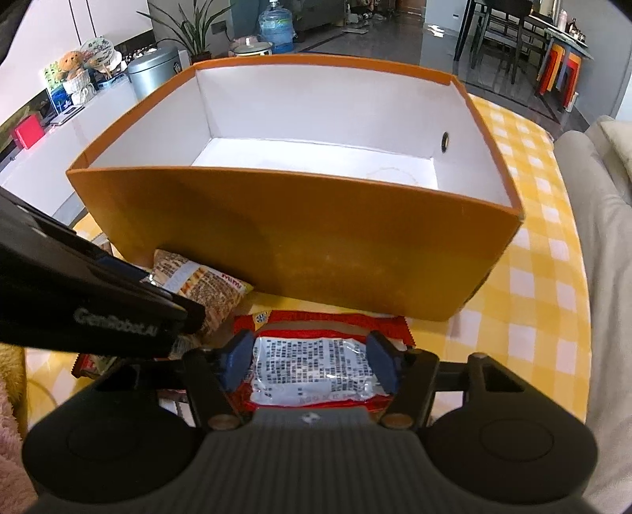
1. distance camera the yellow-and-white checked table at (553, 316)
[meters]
0.199 m.
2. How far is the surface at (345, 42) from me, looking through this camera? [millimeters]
2106 mm.
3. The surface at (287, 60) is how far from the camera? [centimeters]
25.6 cm.
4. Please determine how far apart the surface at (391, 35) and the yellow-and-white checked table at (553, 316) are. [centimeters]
345.2 cm.
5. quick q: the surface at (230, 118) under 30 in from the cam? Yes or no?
Yes.
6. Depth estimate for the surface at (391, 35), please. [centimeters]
241.4 cm.
